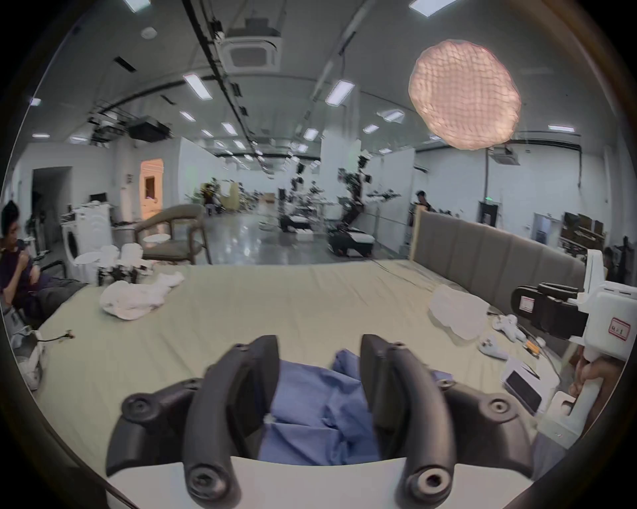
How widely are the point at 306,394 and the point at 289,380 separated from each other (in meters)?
0.05

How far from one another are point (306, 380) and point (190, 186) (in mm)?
7542

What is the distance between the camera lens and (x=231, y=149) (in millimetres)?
6677

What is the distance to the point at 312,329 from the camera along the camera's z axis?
526mm

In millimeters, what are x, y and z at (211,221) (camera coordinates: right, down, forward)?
(-3294, -1011, 5107)

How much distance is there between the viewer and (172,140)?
14.743ft

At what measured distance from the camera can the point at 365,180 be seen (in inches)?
96.59

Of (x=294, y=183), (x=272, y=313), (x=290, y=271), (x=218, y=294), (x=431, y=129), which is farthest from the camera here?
(x=294, y=183)

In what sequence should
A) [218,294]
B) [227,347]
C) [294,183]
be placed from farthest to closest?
[294,183]
[218,294]
[227,347]

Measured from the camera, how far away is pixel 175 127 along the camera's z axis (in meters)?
4.61

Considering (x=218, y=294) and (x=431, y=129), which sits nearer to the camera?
(x=218, y=294)

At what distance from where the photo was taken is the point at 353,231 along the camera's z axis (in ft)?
9.88

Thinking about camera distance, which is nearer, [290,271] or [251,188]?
[290,271]

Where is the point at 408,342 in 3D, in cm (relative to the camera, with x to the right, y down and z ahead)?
(26.2, 25.6, 47.4)

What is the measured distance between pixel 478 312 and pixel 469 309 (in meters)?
0.05

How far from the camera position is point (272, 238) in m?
3.64

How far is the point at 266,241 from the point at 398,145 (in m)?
7.69

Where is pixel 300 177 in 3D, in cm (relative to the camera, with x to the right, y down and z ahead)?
(-40.3, -170.6, 388.7)

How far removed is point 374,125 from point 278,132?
4.01 m

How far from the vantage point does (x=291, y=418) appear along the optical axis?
257 millimetres

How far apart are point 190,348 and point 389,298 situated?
71.1 centimetres

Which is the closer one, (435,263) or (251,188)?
(435,263)

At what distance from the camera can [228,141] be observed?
20.620 ft
